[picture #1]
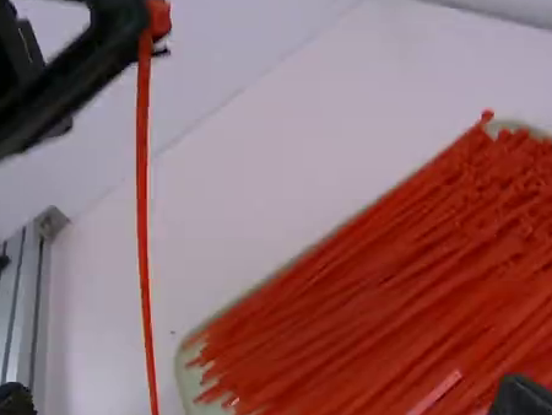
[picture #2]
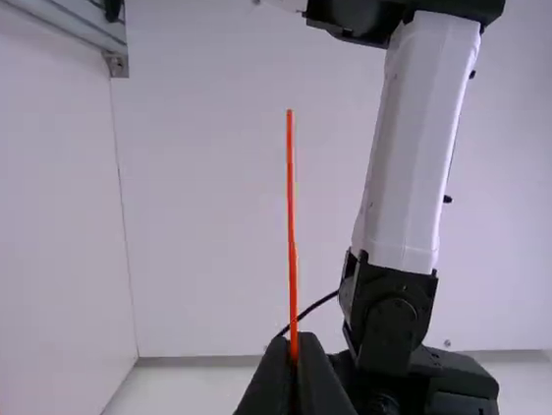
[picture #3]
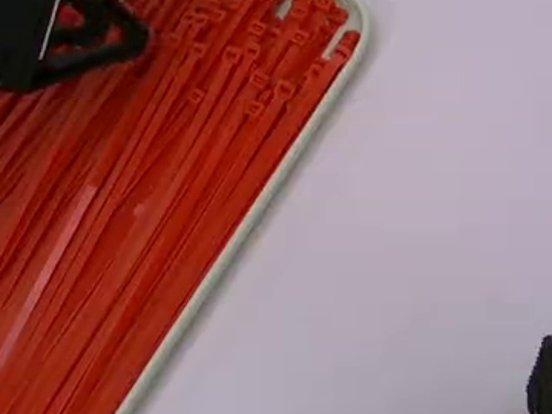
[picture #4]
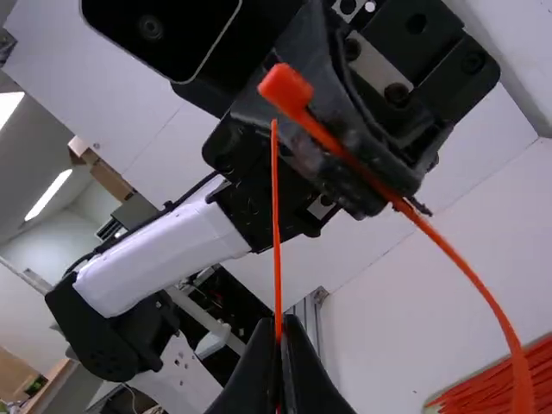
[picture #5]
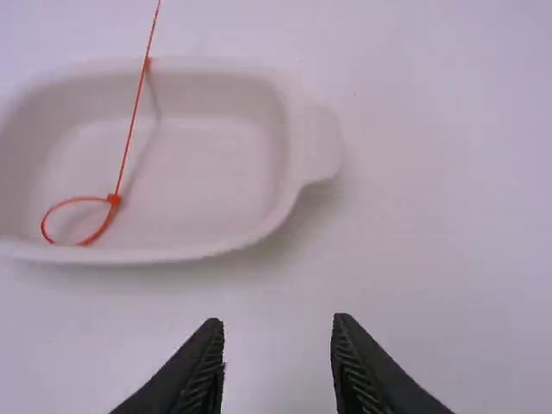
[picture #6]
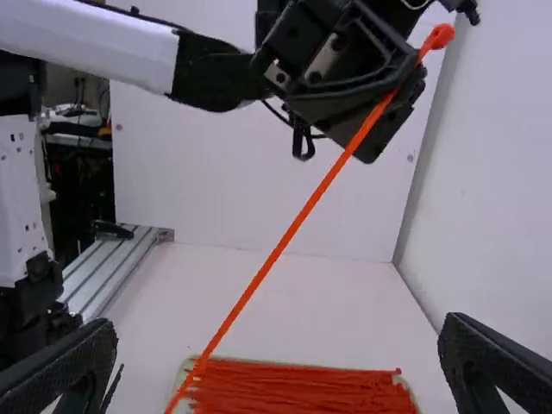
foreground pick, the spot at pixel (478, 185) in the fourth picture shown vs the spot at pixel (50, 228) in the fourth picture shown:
spot at pixel (478, 185) in the fourth picture shown
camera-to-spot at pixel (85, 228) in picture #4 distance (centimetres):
543
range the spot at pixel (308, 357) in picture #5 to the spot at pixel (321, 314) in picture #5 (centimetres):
2
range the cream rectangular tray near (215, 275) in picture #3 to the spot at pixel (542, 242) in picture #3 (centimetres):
14
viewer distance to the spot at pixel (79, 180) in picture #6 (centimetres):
175
